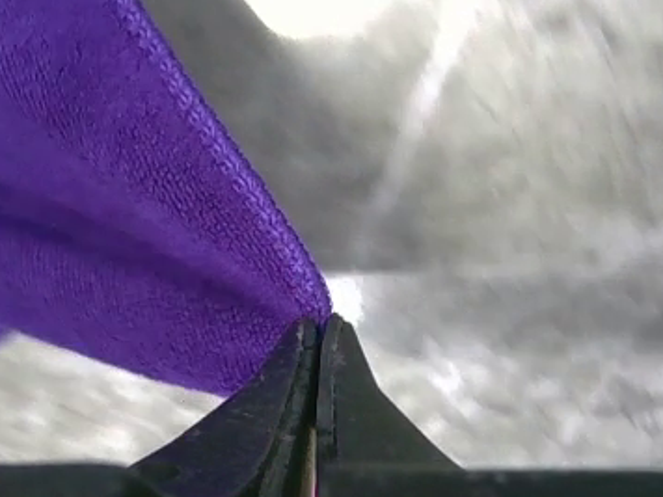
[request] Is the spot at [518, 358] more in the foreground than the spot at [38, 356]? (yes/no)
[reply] Yes.
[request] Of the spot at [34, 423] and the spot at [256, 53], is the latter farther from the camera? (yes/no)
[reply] No.
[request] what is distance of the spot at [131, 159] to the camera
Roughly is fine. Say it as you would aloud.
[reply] Nineteen centimetres.
